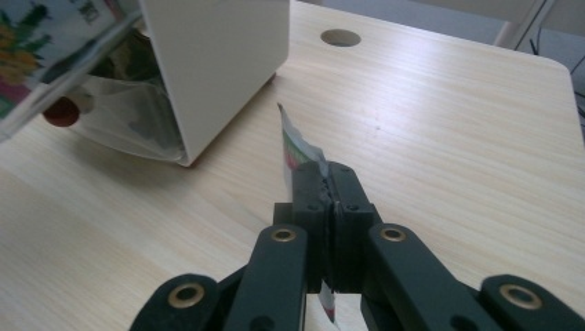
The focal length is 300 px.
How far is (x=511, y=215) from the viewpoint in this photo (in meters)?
0.20

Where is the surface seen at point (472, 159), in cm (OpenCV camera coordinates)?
(13.9, -0.5, 23.0)

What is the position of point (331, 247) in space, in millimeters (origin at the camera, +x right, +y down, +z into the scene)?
(11, 22, 82)

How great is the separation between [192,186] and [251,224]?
0.05m

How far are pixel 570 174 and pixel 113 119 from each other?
1.038 ft

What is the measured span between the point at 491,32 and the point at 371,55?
5.721 feet

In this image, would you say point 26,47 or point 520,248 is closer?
point 26,47

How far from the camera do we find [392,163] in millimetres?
224

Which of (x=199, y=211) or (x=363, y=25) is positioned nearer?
(x=199, y=211)

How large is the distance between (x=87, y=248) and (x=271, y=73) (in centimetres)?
18.6

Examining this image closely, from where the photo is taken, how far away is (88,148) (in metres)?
0.23

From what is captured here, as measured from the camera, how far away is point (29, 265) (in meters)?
0.16

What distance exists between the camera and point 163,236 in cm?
17.8

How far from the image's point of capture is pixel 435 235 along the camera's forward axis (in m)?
0.18

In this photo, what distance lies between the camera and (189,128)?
0.582 feet

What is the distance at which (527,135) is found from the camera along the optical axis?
252mm

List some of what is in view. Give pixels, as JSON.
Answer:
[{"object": "single flat sachet", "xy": [295, 148]}]

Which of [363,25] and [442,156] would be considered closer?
[442,156]
